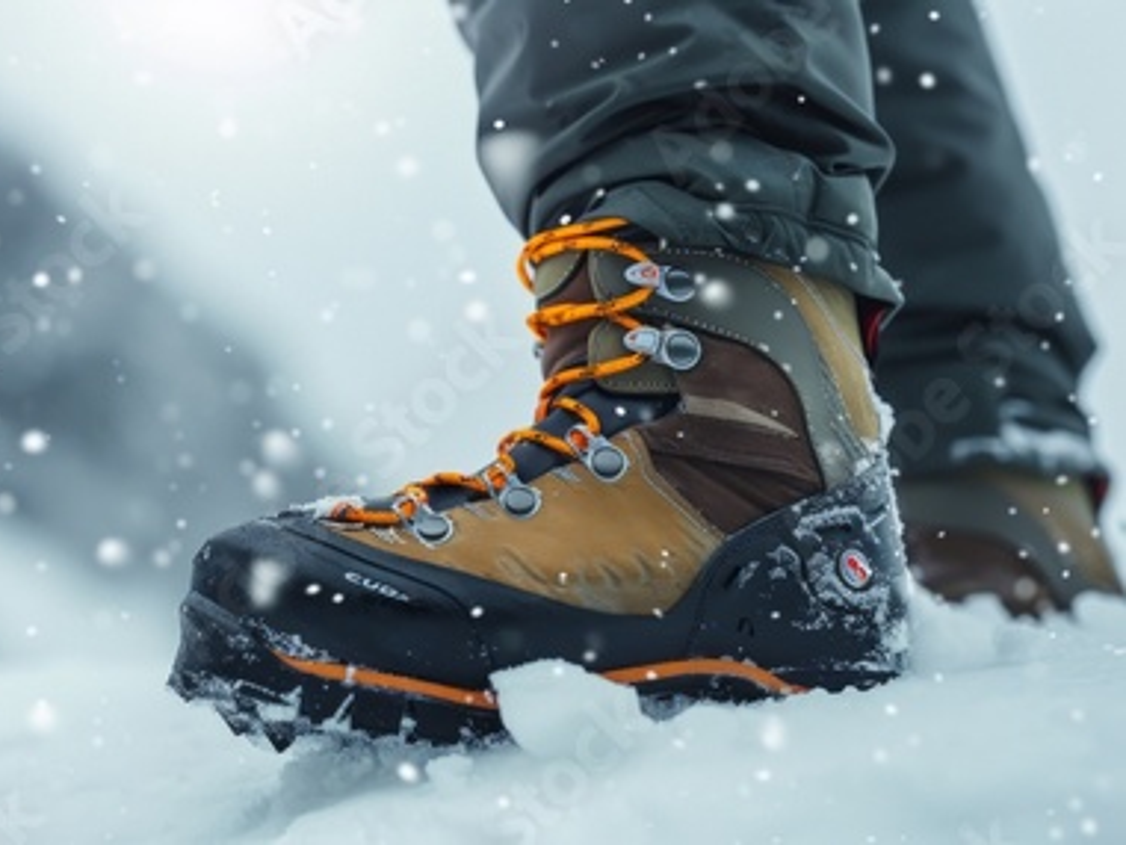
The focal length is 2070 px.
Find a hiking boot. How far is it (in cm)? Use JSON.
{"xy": [592, 521], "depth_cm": 89.2}
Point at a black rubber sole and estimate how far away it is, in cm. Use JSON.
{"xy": [382, 707], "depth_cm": 84.4}
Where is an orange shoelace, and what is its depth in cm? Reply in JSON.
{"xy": [548, 388], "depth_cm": 96.2}
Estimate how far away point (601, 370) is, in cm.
93.0
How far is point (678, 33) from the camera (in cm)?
94.8
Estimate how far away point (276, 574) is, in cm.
84.5
